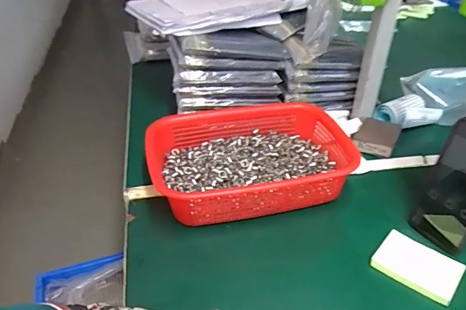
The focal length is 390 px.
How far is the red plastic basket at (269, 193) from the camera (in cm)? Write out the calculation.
Edges: (149, 177), (358, 149)
Actual span ≈ 31.6 cm
Span in pixels = √((358 - 149)² + (177 - 149)²) = 211 px
Depth = focal length × actual span / span in pixels = 390 × 31.6 / 211 = 58.4 cm
